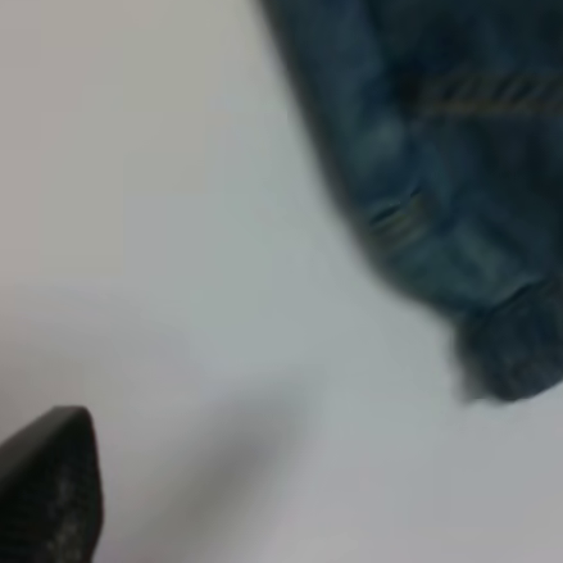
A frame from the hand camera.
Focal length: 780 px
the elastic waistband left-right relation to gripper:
right
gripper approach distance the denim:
10 centimetres
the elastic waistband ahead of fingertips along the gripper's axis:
12 centimetres
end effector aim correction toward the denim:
right: 5 centimetres, up: 3 centimetres
